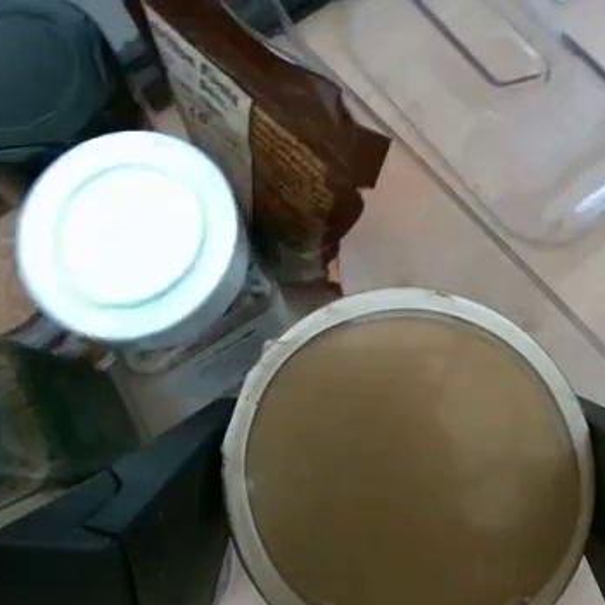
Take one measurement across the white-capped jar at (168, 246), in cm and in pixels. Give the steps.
Physical span ≈ 3.8 cm
Edge pixels: (90, 337), (225, 181)
Apparent span = √((225 − 90)² + (337 − 181)²) = 206 px
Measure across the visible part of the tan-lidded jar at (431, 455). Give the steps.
Physical span ≈ 5.6 cm
Edge pixels: (225, 455), (590, 455)
Apparent span = 590 − 225 = 365 px
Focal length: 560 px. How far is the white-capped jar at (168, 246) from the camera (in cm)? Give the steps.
Distance = focal length × physical span / apparent span = 560 × 3.8 / 206 = 10.3 cm
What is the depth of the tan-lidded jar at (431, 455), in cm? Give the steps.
Distance = focal length × physical span / apparent span = 560 × 5.6 / 365 = 8.6 cm
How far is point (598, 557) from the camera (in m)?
0.09
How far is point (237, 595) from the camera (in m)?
0.19
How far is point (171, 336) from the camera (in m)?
0.10
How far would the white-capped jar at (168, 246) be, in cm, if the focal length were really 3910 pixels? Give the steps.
Distance = focal length × physical span / apparent span = 3910 × 3.8 / 206 = 72.1 cm
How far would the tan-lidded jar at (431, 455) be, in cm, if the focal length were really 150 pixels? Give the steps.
Distance = focal length × physical span / apparent span = 150 × 5.6 / 365 = 2.3 cm
